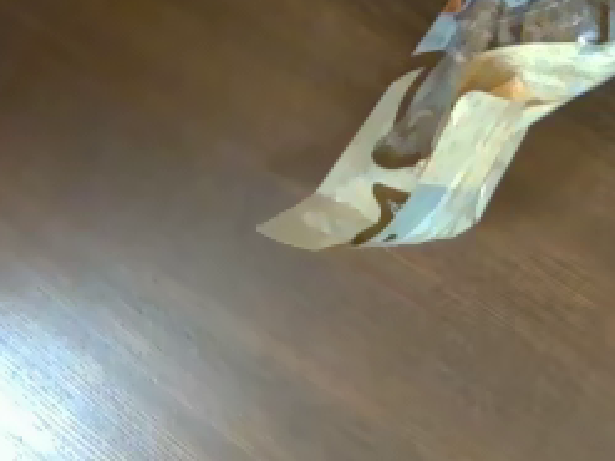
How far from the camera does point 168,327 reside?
0.454 m

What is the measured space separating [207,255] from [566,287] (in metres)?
0.191

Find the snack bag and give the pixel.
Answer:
(474, 83)

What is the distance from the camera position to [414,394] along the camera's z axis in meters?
0.409

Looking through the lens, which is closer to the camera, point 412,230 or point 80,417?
point 412,230

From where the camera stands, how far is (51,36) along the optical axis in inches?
19.39

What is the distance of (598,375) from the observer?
1.250ft

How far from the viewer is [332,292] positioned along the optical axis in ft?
1.402

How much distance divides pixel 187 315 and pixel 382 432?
12.2cm

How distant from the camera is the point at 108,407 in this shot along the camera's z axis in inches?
18.15

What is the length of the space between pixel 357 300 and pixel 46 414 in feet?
0.613

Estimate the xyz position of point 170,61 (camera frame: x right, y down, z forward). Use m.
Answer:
(-0.074, -0.094, 0.468)

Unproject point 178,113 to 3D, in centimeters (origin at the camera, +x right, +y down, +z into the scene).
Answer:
(-6.9, -6.5, 46.4)

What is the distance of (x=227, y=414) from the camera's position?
43.9 cm

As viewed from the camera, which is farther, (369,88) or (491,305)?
(369,88)

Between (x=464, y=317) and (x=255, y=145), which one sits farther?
(x=255, y=145)

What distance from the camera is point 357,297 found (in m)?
0.423

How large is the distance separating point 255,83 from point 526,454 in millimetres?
242
